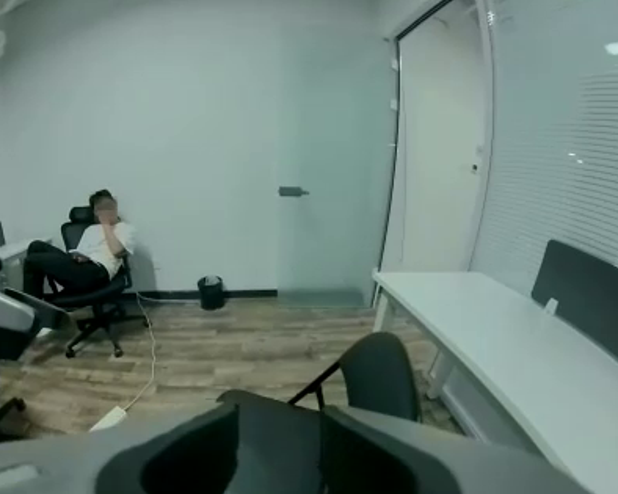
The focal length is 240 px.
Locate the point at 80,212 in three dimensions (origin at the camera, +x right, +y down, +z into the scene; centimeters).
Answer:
(-186.2, -37.6, 147.0)

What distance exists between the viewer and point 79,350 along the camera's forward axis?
1126mm

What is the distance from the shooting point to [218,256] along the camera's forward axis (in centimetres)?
195.8

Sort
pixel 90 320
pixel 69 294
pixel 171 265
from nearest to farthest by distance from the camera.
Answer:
1. pixel 69 294
2. pixel 90 320
3. pixel 171 265

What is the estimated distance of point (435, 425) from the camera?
963mm

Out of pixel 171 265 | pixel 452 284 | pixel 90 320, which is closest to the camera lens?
pixel 452 284

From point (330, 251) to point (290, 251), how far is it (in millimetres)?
324

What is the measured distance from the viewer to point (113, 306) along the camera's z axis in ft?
5.324

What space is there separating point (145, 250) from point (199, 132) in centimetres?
111.0

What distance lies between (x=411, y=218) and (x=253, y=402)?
221.7 centimetres

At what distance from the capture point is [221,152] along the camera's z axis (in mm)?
1761

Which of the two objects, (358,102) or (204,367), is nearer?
(204,367)

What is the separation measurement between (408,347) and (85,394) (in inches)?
86.09

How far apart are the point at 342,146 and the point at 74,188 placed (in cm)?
232.1

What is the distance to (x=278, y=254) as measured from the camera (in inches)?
76.66

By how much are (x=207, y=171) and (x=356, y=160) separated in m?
1.160

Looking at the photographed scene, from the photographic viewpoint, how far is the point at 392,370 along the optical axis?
0.387 metres

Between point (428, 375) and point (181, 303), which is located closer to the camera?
point (428, 375)

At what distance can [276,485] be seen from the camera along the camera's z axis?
1.317 ft

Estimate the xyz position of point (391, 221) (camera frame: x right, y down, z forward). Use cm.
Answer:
(79.3, -25.2, 229.3)

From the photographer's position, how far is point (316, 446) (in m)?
0.531

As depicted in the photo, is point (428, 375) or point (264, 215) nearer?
point (428, 375)

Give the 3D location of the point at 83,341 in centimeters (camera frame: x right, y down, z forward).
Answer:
(-170.9, 65.4, 123.3)
